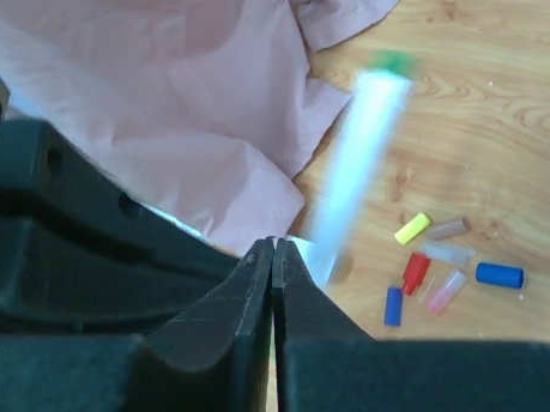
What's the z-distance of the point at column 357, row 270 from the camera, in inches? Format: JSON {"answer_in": 17.8}
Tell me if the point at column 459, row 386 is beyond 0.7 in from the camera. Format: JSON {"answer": true}
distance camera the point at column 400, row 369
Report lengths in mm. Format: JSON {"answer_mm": 33}
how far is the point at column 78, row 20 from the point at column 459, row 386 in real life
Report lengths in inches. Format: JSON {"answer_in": 17.8}
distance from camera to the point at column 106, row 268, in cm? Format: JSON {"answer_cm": 14.9}
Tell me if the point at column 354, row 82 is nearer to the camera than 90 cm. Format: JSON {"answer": true}
